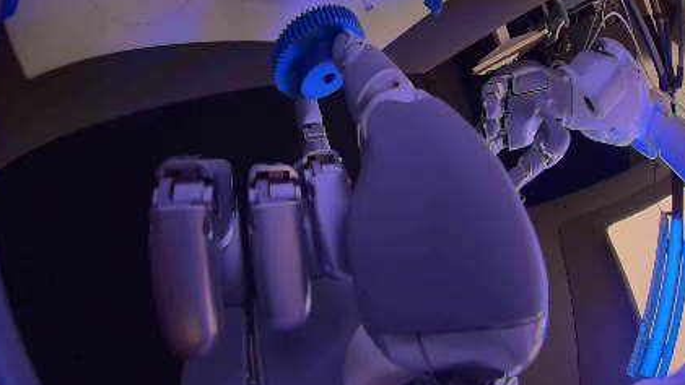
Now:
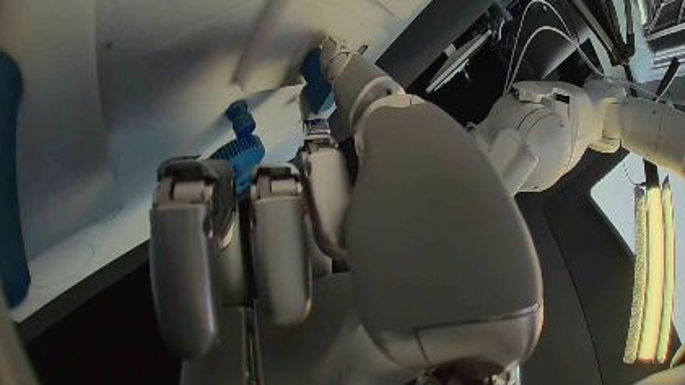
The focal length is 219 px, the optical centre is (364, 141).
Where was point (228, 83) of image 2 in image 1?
out of view
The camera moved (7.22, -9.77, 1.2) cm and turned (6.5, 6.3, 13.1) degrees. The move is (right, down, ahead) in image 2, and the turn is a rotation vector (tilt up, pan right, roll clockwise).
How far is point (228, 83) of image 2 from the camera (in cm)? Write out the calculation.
In image 1: out of view, so can't triangulate
Estimated depth ≈ 10.2 cm
